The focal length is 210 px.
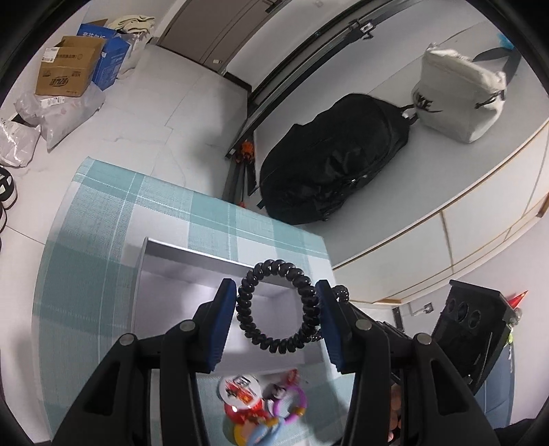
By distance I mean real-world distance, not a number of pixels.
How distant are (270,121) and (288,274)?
127.8 cm

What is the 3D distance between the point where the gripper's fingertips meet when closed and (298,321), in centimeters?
12.3

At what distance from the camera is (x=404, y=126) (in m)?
0.410

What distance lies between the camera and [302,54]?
1345 millimetres

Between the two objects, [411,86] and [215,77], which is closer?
[411,86]

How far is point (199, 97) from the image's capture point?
48.84 inches

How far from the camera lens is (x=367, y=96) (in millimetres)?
427

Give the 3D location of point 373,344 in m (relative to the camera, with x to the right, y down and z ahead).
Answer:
(0.034, 0.038, 0.060)

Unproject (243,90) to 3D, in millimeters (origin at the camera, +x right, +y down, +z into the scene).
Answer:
(-332, -1552, 1896)

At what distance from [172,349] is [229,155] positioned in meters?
1.112

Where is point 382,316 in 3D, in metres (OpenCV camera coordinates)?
(0.880, 0.672, 1.461)

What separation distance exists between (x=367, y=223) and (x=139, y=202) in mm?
496

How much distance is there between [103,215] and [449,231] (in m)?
0.776

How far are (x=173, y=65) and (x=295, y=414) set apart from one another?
218.2 centimetres

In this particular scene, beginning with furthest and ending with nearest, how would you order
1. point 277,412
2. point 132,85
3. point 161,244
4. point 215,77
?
point 215,77 → point 132,85 → point 277,412 → point 161,244

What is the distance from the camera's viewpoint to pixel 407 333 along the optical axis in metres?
1.497

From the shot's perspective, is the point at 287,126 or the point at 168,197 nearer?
the point at 168,197

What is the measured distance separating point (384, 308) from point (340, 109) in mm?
1635

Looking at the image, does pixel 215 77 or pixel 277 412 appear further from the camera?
pixel 215 77

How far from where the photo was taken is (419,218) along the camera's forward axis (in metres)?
0.397

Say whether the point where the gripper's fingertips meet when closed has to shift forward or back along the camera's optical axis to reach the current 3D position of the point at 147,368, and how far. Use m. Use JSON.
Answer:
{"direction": "back", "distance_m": 0.073}

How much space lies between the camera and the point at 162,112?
35.83 inches

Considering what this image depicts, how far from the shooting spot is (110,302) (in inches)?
5.41

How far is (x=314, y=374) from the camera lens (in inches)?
9.65

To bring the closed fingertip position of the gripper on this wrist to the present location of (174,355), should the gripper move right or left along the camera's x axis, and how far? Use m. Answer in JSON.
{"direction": "left", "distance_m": 0.032}

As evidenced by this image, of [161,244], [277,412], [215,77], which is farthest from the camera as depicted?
[215,77]

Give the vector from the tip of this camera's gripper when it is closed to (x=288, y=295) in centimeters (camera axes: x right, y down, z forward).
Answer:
(1.8, 4.2, 12.2)
